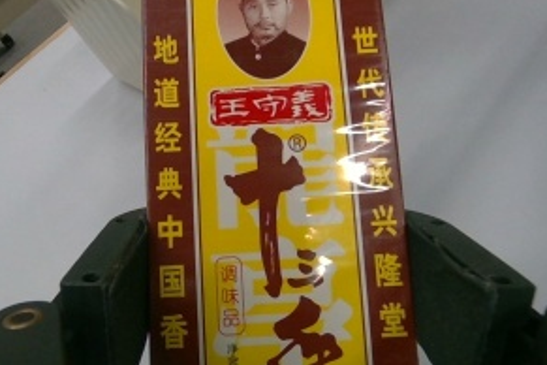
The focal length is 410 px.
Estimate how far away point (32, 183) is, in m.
0.28
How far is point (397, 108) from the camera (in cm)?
21.3
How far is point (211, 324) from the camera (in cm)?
7.9
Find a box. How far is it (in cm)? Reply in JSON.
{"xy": [284, 335], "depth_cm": 7.8}
